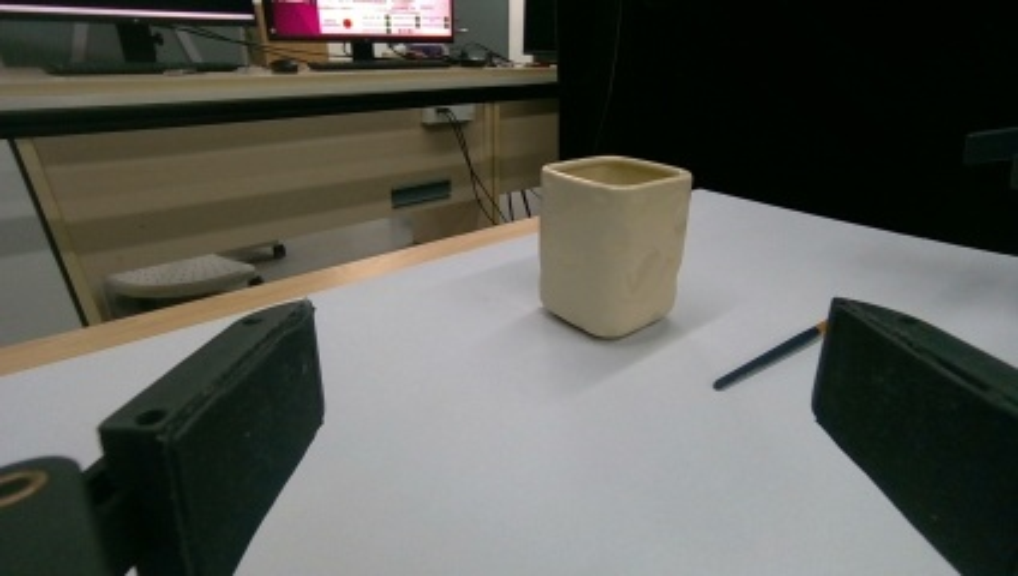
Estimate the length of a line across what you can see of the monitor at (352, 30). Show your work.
Actual span ≈ 58.8 cm
Edge pixels: (267, 30), (452, 30)
Span in the image = 452 − 267 = 185 px
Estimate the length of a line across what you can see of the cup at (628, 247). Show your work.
Actual span ≈ 9.6 cm
Edge pixels: (541, 247), (683, 247)
Span in the image = 683 − 541 = 142 px
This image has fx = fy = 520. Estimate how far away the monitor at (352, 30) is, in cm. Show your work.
Depth = focal length × actual span / span in the image = 520 × 58.8 / 185 = 165.3 cm
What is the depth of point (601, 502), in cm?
23.0
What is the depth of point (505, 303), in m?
0.409
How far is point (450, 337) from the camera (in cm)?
36.3
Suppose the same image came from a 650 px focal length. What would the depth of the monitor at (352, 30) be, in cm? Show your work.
Depth = focal length × actual span / span in the image = 650 × 58.8 / 185 = 206.6 cm
